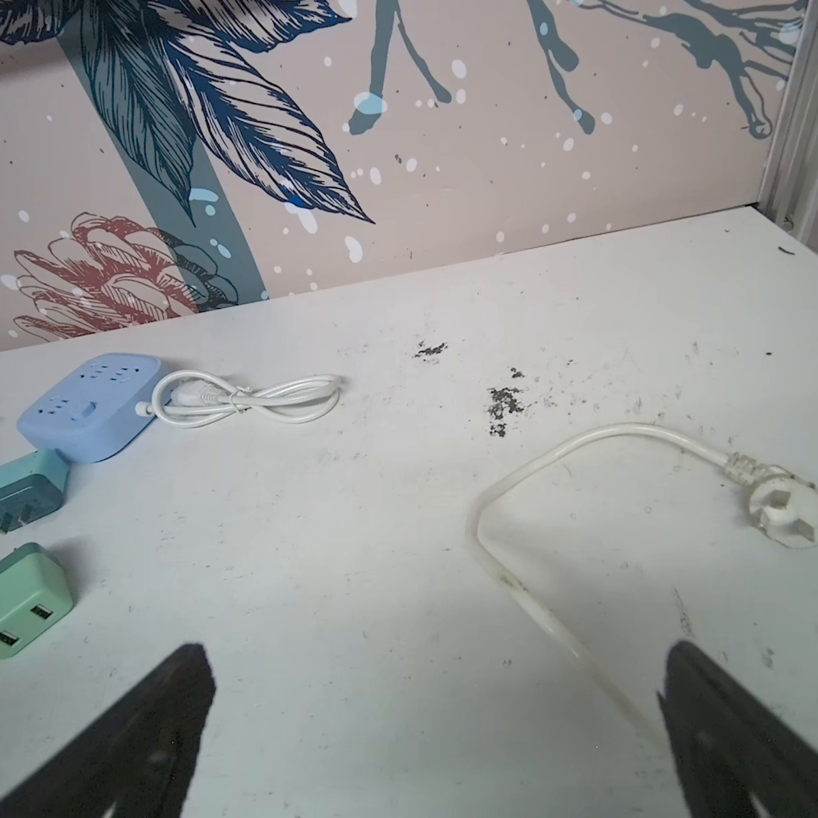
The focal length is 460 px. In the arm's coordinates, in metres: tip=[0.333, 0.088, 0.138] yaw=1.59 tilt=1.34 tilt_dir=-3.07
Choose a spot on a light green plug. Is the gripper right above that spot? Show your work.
Light green plug: pixel (18, 598)
Spot straight below the gripper: (497, 809)
Offset right in the picture ≈ -0.253 m
Offset up in the picture ≈ 0.090 m
Picture right, in the arm's axes = (cos(yaw), sin(yaw)) = (cos(1.59), sin(1.59)) = (-0.019, 1.000)
Picture up, in the arm's axes = (-sin(yaw), cos(yaw)) = (-1.000, -0.019)
Move = offset right · picture right + offset up · picture up = -0.253 · (-0.019, 1.000) + 0.090 · (-1.000, -0.019) = (-0.085, -0.255) m
Target = tip + move = (0.333, 0.088) + (-0.085, -0.255) = (0.248, -0.167) m
Length of the move = √((-0.085)² + (-0.255)²) = 0.269 m
Lined up (within 0.02 m)? 0.269 ≥ 0.02, so no
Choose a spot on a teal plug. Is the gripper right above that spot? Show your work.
Teal plug: pixel (27, 484)
Spot straight below the gripper: (497, 809)
Offset right in the picture ≈ -0.308 m
Offset up in the picture ≈ 0.173 m
Picture right, in the arm's axes = (cos(yaw), sin(yaw)) = (cos(1.59), sin(1.59)) = (-0.019, 1.000)
Picture up, in the arm's axes = (-sin(yaw), cos(yaw)) = (-1.000, -0.019)
Move = offset right · picture right + offset up · picture up = -0.308 · (-0.019, 1.000) + 0.173 · (-1.000, -0.019) = (-0.167, -0.311) m
Target = tip + move = (0.333, 0.088) + (-0.167, -0.311) = (0.166, -0.223) m
Length of the move = √((-0.167)² + (-0.311)²) = 0.353 m
Lined up (within 0.02 m)? 0.353 ≥ 0.02, so no
